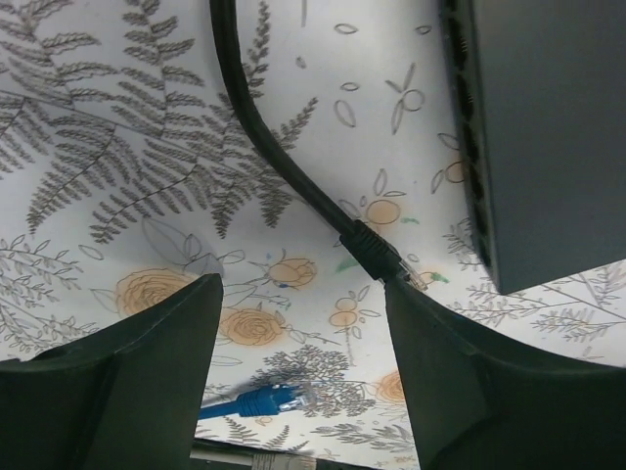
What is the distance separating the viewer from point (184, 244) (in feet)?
0.473

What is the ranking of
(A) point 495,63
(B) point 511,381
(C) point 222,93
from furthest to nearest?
1. (C) point 222,93
2. (A) point 495,63
3. (B) point 511,381

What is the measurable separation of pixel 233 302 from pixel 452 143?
107mm

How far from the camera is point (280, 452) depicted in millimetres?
266

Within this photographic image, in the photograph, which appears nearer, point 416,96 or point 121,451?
point 121,451

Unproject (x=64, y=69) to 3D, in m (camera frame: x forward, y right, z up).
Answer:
(0.103, -0.066, 0.046)

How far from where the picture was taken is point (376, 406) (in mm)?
235

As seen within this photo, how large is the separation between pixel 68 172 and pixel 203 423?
0.174 m

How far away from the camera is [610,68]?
8.9 cm

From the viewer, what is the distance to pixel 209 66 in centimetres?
10.6

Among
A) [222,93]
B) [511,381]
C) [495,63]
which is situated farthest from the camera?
[222,93]

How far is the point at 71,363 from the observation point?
0.062 m

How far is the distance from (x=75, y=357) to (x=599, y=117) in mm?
131

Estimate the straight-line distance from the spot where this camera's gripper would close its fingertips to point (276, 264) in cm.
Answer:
1.4

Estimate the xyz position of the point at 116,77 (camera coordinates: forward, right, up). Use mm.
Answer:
(106, -52, 45)

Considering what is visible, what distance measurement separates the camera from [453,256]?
159 mm

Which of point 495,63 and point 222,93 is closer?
point 495,63

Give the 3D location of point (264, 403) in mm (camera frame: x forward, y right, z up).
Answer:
(198, -21, -85)

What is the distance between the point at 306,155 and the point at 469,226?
0.072 metres

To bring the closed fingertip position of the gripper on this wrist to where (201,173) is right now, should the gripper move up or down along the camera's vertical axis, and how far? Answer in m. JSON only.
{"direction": "up", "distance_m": 0.039}

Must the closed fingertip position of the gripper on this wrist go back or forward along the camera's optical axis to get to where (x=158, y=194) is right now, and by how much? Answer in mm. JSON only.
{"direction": "back", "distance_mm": 19}

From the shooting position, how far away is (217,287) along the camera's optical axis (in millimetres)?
145

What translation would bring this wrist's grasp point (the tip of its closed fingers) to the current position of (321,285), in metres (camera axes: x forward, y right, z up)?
(0.014, 0.008, -0.002)

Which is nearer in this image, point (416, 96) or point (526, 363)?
point (526, 363)

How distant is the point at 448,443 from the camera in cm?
8.4

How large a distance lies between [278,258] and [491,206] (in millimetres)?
79
